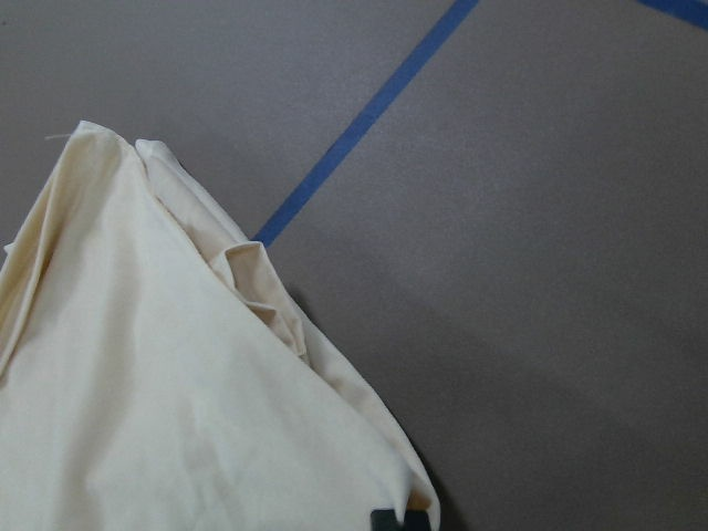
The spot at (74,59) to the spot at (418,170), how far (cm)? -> The straight-line distance between the spot at (74,59) and the spot at (418,170) is 27.0 cm.
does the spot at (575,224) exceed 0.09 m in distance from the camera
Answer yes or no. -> Yes.
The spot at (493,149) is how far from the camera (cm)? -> The camera sees the spot at (493,149) at a depth of 21.8 cm.
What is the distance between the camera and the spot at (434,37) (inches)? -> In this image, the depth of the spot at (434,37) is roughly 9.6 in.
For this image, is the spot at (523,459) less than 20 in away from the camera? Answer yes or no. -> Yes.
